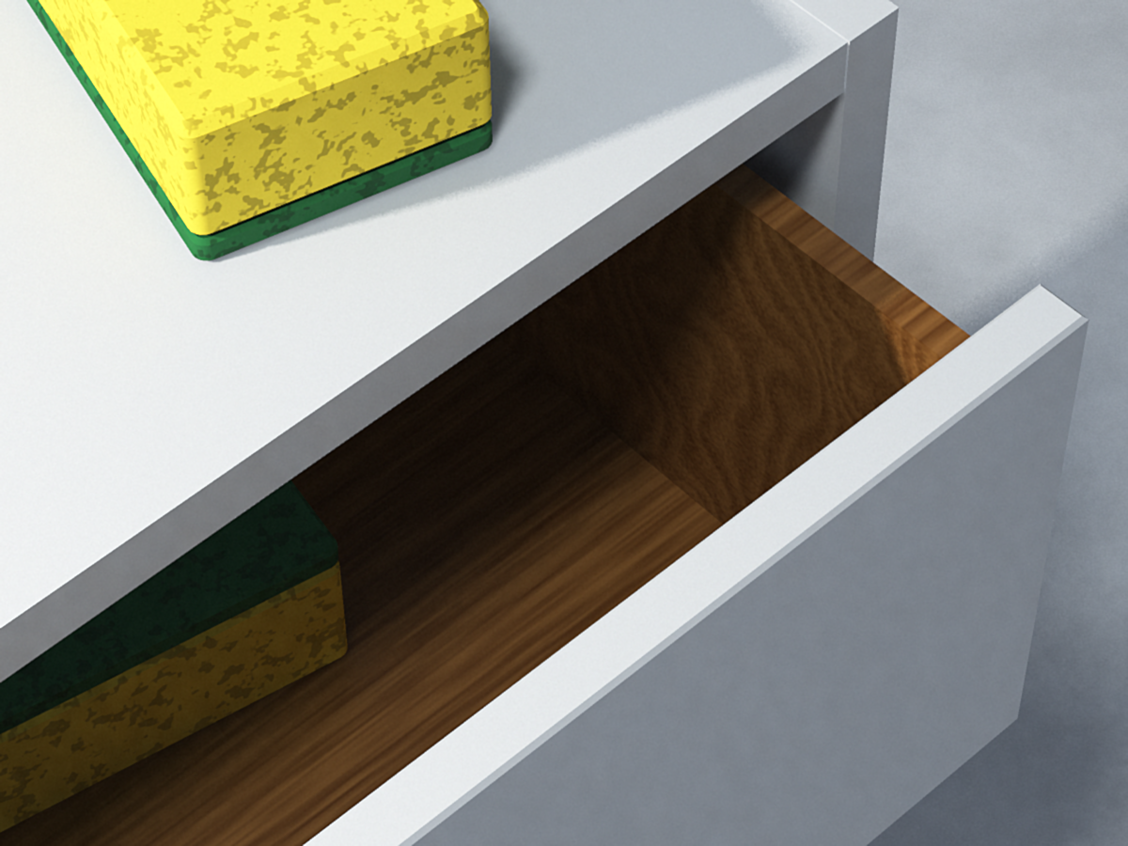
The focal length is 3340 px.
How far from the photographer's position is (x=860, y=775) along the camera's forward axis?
2.191 ft

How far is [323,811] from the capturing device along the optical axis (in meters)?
0.699

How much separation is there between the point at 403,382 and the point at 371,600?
14.8 centimetres

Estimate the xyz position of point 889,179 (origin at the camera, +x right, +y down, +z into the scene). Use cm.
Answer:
(12.1, -9.1, 124.2)

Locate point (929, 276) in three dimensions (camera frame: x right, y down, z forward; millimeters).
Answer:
(133, -53, 1212)

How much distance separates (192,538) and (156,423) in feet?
0.068

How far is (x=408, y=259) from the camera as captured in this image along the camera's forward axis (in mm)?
600

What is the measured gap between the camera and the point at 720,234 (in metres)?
0.676

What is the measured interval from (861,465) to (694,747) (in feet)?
0.195

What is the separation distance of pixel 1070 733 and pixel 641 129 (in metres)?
0.514

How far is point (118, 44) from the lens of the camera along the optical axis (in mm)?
588

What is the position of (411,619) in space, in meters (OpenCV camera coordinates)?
(-0.033, 0.043, 0.730)

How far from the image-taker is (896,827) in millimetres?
1064

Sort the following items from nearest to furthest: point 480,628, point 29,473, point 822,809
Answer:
point 29,473 < point 822,809 < point 480,628

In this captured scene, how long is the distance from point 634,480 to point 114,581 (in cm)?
21.0

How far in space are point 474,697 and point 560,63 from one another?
0.154 metres

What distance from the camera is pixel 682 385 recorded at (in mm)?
724

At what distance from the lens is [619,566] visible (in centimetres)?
73.9

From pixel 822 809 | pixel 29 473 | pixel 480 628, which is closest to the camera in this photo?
pixel 29 473

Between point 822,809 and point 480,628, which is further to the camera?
point 480,628

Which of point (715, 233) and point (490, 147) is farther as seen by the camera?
point (715, 233)

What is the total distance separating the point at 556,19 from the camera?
0.639 m

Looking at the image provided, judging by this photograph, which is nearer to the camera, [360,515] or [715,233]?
[715,233]
